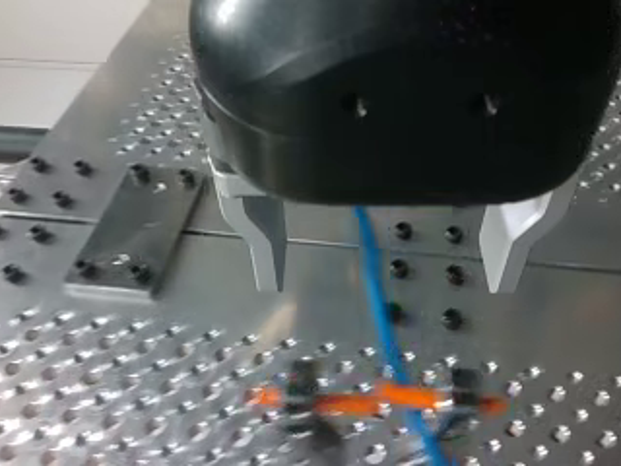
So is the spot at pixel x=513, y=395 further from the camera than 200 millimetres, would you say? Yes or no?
Yes
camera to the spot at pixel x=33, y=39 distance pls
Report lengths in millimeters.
1727 millimetres
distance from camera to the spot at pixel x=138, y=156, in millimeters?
406 millimetres
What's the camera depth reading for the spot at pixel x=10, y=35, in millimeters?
1728 millimetres
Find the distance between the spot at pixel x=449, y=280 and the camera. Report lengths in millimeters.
317 millimetres
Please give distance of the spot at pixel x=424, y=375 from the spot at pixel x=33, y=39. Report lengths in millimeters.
1777 millimetres
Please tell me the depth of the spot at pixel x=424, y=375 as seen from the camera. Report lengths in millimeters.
279 millimetres
